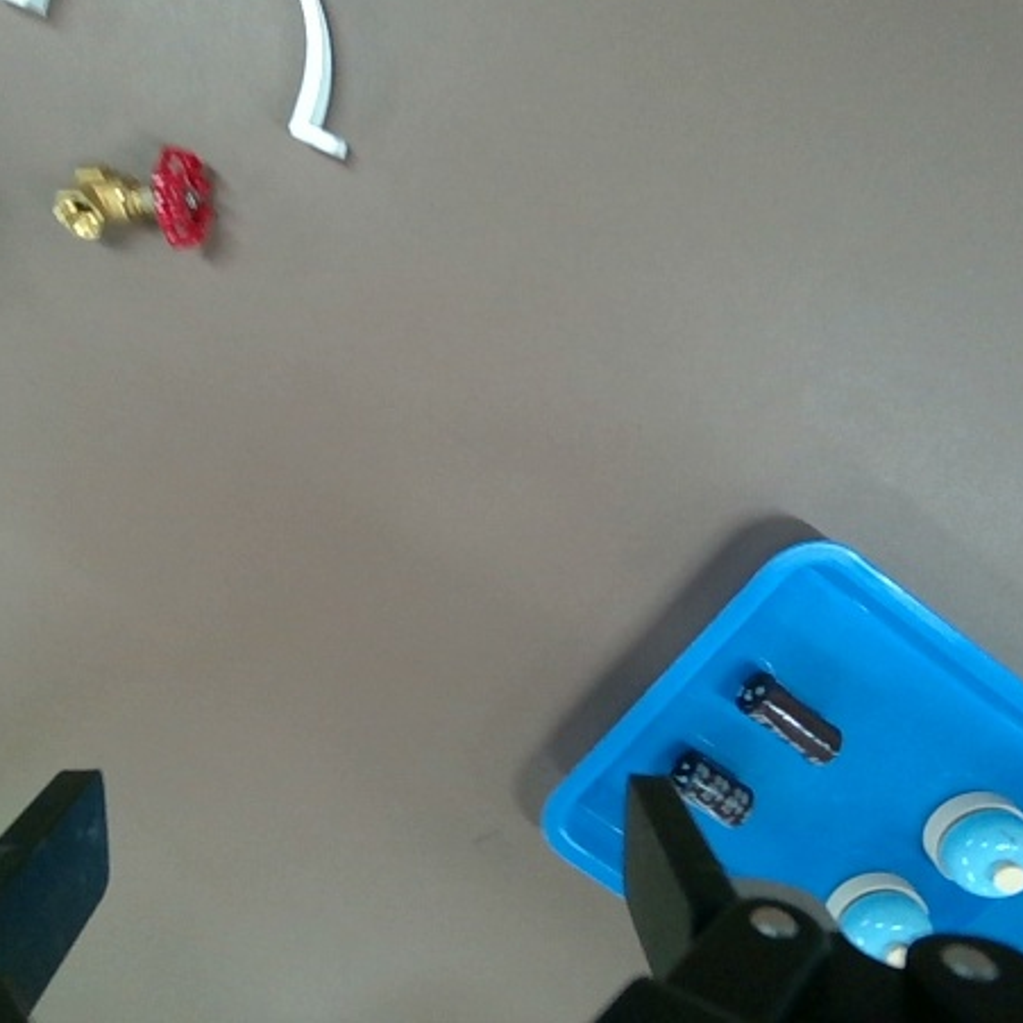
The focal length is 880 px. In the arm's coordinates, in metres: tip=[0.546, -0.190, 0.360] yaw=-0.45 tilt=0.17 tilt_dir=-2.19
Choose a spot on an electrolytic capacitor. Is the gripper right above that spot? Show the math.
Electrolytic capacitor: at (767, 704)
Where the gripper would land: (420, 434)
Error right in the picture ≈ 0.208 m
Error up in the picture ≈ -0.163 m
Picture right, in the arm's axes = (cos(yaw), sin(yaw)) = (cos(-0.45), sin(-0.45)) = (0.900, -0.435)
Picture up, in the arm's axes = (-sin(yaw), cos(yaw)) = (0.435, 0.900)
Move = error right × picture right + error up × picture up = 0.208 × (0.900, -0.435) + (-0.163) × (0.435, 0.900) = (0.116, -0.237) m
Goal = tip + move = (0.546, -0.190) + (0.116, -0.237) = (0.662, -0.427) m
Distance to move = √(0.116² + (-0.237)²) = 0.264 m
Lined up (within 0.02 m)? 0.264 ≥ 0.02, so no
